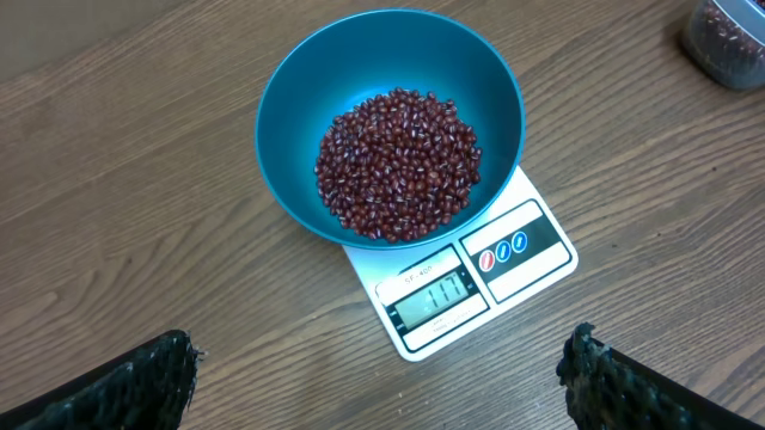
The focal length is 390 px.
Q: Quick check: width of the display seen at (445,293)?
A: 2.1 centimetres.
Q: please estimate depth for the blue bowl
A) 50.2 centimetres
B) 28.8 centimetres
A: B) 28.8 centimetres
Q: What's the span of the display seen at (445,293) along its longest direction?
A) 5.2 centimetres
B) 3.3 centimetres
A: A) 5.2 centimetres
